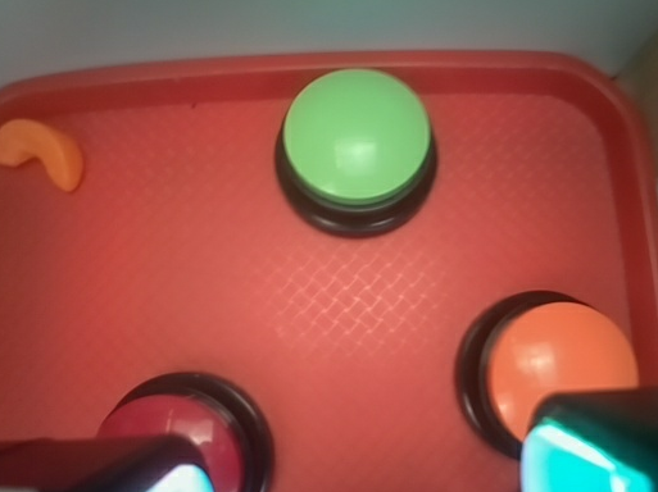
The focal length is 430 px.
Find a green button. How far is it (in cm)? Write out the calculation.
Pixel: (358, 128)
Edge pixels: (284, 137), (430, 137)
Span in the image = 430 − 284 = 146 px
True span ≈ 6.9 cm
Depth = focal length × true span ÷ span in the image = 430 × 6.9 ÷ 146 = 20.3 cm
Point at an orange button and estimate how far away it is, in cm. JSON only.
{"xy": [561, 346], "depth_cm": 18.7}
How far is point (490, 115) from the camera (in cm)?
24.0
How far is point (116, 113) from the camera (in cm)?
23.0
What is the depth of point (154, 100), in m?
0.229
